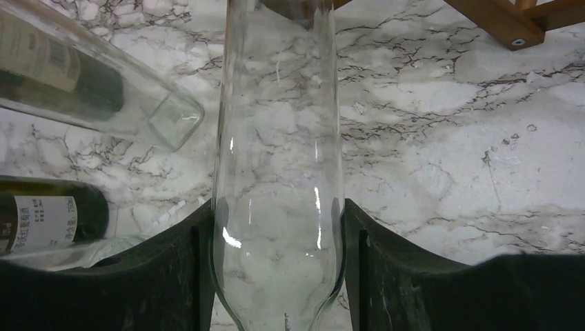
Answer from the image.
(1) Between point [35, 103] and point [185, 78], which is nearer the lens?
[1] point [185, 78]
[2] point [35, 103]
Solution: [2] point [35, 103]
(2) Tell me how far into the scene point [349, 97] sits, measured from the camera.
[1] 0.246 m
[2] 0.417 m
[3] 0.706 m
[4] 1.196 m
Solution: [1] 0.246 m
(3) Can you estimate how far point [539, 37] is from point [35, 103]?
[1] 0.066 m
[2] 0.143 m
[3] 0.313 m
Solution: [3] 0.313 m
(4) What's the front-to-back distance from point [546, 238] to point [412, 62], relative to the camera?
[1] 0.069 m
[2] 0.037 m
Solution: [2] 0.037 m
